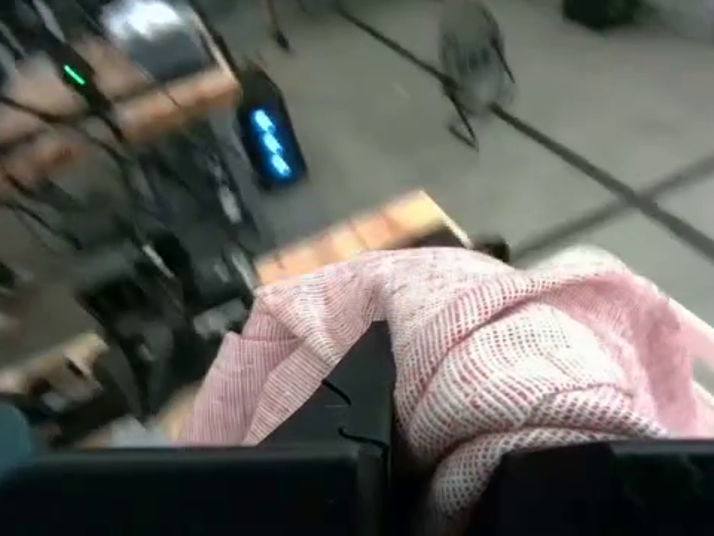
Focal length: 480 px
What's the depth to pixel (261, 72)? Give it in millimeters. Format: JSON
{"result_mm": 2301}
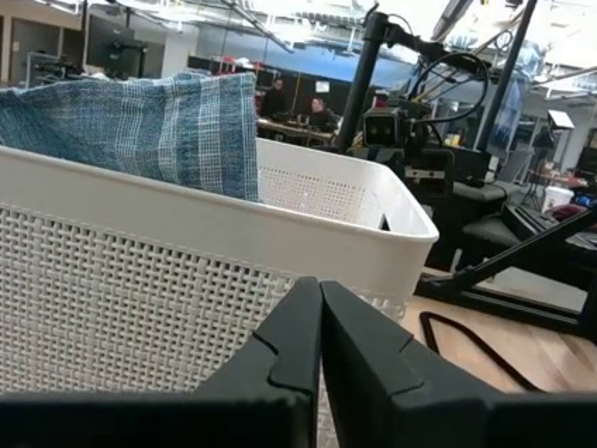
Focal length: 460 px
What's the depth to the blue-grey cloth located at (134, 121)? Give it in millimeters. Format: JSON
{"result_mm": 154}
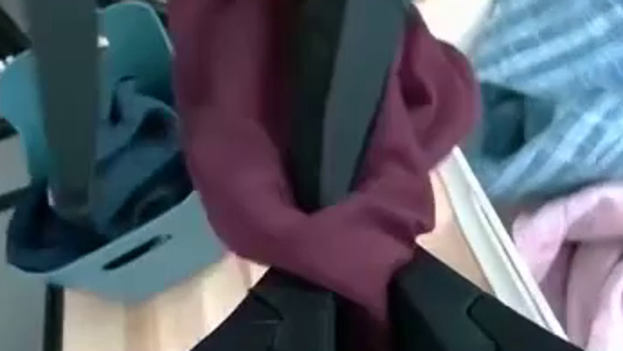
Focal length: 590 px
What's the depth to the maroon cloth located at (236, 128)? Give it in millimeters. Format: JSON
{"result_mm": 106}
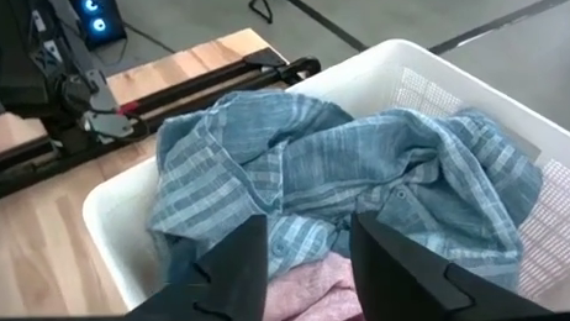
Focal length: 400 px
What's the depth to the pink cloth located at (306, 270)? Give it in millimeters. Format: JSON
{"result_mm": 338}
